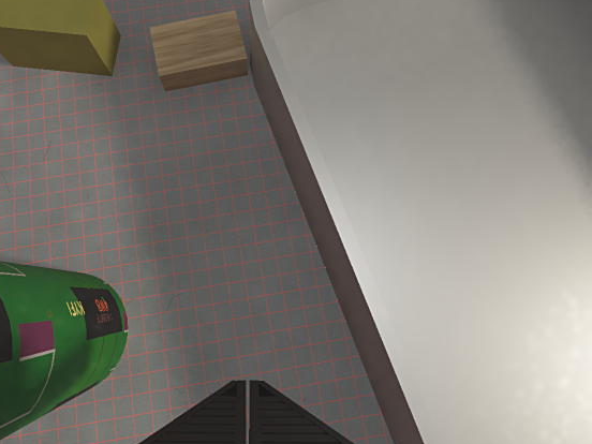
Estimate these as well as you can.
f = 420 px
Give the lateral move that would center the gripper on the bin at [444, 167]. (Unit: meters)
Just about 0.098 m to the right.
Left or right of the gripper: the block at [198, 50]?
It's left for the block at [198, 50].
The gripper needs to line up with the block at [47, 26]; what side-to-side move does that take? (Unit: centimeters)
Roughly 9.3 cm to the left for the block at [47, 26].
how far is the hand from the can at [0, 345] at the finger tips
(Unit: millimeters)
My estimate: 65 mm.
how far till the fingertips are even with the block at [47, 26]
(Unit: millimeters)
Something like 83 mm.
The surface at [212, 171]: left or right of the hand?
Pretty sure it's left.
